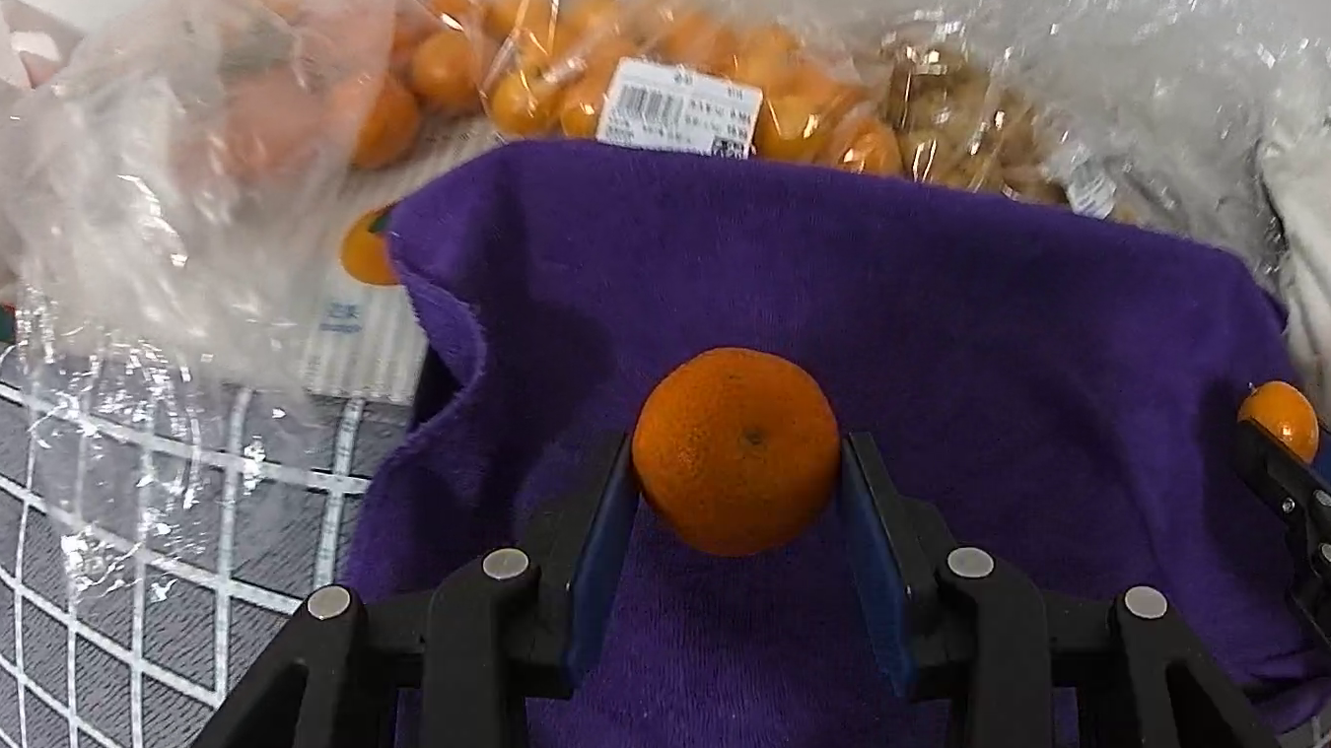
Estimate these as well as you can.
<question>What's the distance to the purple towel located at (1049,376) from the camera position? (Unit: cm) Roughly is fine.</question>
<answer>around 20 centimeters</answer>
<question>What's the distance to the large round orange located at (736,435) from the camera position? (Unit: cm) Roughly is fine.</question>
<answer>around 10 centimeters</answer>
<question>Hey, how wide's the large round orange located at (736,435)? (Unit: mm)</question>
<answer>around 38 millimeters</answer>
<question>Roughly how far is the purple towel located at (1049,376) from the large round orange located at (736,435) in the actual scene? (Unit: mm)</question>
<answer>around 150 millimeters</answer>
